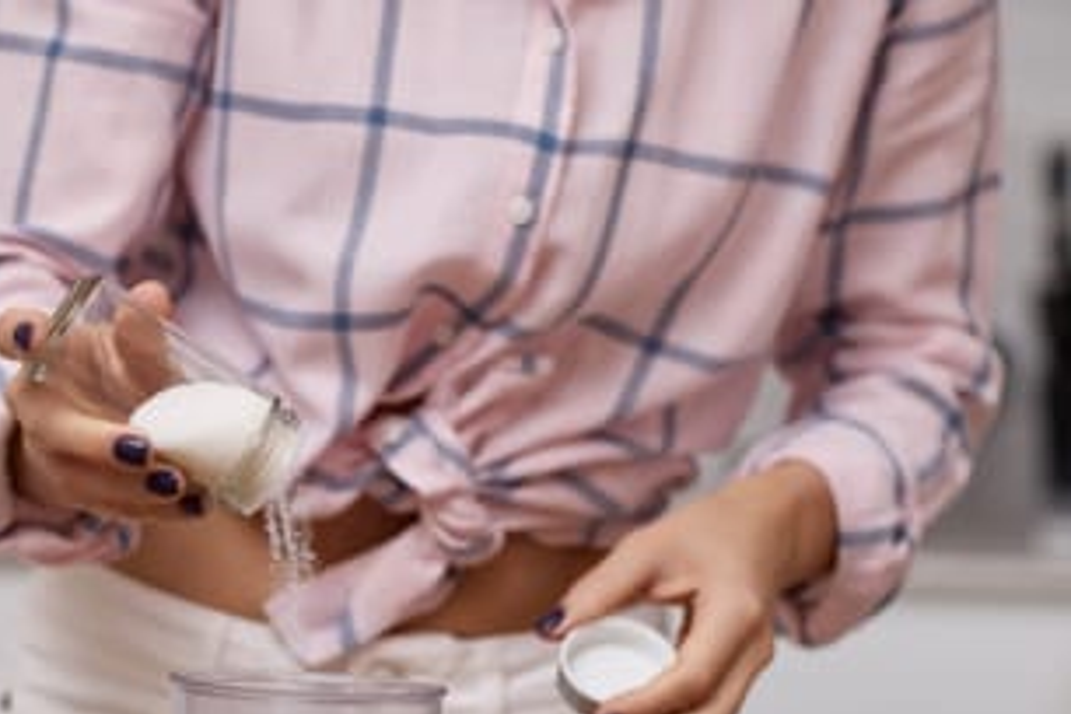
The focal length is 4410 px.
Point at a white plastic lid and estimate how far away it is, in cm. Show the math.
Pixel: (610, 659)
Endpoints: (558, 684), (666, 638)
Size in the image = √((666 − 558)² + (684 − 638)²) = 117 px
Physical size ≈ 4.9 cm
Distance from the camera = focal length × physical size ÷ size in the image = 4410 × 4.9 ÷ 117 = 184.7 cm
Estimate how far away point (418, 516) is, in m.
2.120
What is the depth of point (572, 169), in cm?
207.0
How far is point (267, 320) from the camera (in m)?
2.105
